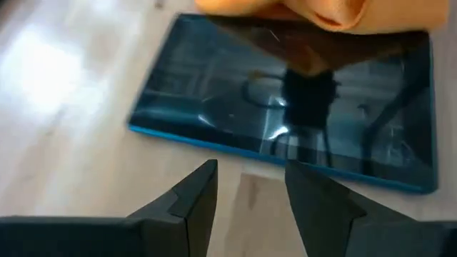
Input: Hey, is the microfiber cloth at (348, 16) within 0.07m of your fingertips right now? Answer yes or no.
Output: no
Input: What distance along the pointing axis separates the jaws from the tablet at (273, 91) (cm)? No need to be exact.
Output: 7cm
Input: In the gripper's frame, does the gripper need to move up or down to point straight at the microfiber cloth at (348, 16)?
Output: up
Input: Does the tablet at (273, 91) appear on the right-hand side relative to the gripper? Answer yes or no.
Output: yes
